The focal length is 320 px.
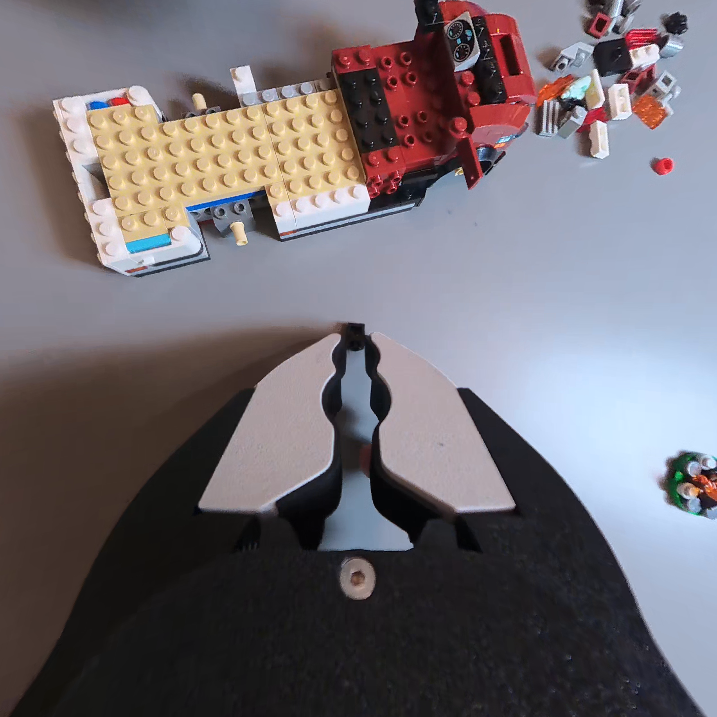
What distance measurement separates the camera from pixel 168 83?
0.462 ft

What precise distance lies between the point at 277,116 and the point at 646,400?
223mm

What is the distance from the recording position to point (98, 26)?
0.138 metres

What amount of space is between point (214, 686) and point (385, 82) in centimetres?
17.8

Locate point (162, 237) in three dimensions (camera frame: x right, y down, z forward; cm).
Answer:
(-7.5, -4.7, 12.1)

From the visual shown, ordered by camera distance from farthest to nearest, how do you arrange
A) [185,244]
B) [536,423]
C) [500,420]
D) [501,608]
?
[536,423]
[185,244]
[500,420]
[501,608]

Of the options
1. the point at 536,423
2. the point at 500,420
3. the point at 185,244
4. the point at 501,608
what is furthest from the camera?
the point at 536,423

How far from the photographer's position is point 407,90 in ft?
0.415

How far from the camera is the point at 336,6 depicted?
0.150 m

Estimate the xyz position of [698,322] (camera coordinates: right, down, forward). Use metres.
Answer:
(0.182, -0.020, 0.170)

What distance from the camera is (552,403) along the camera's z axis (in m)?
0.160

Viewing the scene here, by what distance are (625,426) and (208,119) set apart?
23.9 centimetres

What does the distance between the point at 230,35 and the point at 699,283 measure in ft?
0.875

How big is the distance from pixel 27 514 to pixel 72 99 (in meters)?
0.165

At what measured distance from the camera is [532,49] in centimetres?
16.1

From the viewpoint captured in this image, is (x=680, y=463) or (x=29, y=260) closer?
(x=29, y=260)

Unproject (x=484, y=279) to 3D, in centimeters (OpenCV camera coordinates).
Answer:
(6.3, -3.9, 15.7)

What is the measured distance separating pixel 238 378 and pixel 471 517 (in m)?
0.113

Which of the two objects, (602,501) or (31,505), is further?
(602,501)

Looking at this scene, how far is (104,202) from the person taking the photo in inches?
4.66

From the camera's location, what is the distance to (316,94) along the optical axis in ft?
0.422

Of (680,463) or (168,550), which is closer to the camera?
(168,550)

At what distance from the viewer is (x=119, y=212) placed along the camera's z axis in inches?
4.69
